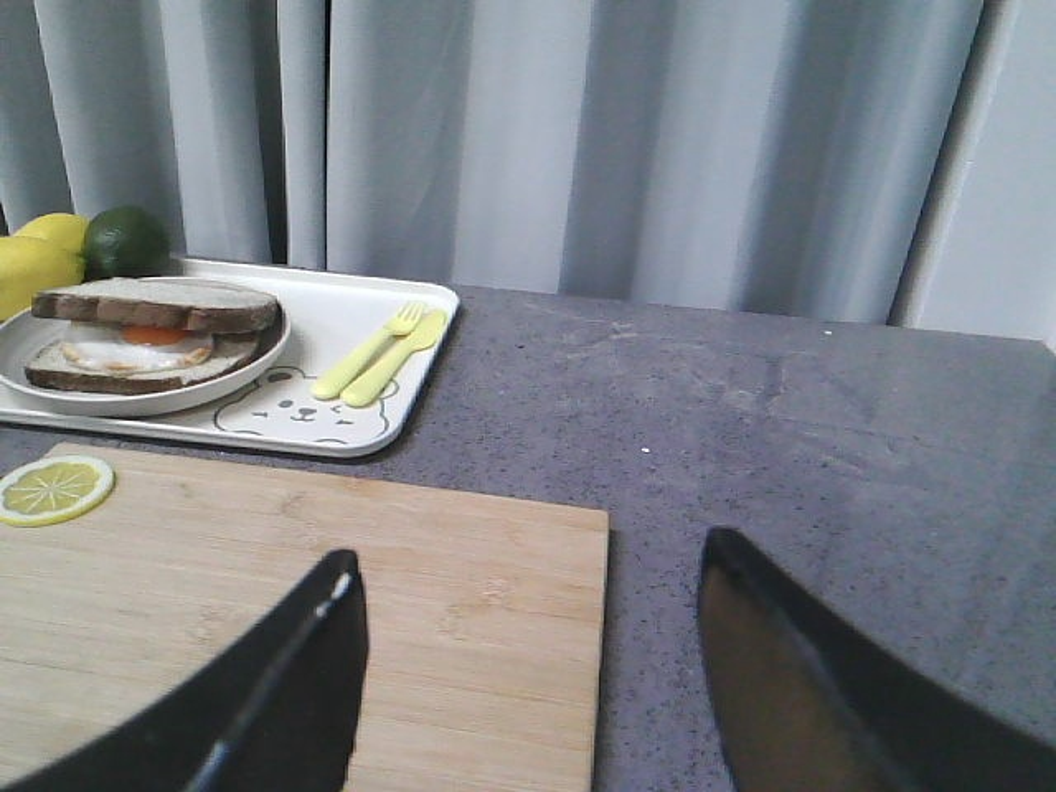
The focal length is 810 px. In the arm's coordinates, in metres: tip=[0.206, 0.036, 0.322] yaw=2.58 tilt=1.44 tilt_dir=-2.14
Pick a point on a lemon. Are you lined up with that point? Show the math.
Lemon: pixel (50, 490)
Spot straight below the gripper: below the image
Offset right in the image ≈ -0.256 m
Offset up in the image ≈ 0.270 m
Image right, in the arm's axes = (cos(yaw), sin(yaw)) = (cos(2.58), sin(2.58)) = (-0.846, 0.533)
Image up, in the arm's axes = (-sin(yaw), cos(yaw)) = (-0.533, -0.846)
Move = offset right × image right + offset up × image up = -0.256 × (-0.846, 0.533) + 0.270 × (-0.533, -0.846) = (0.073, -0.365) m
Target = tip + move = (0.206, 0.036) + (0.073, -0.365) = (0.279, -0.329) m
Distance to move = √(0.073² + (-0.365)²) = 0.372 m
Lined up (within 0.02 m)? 0.372 ≥ 0.02, so no
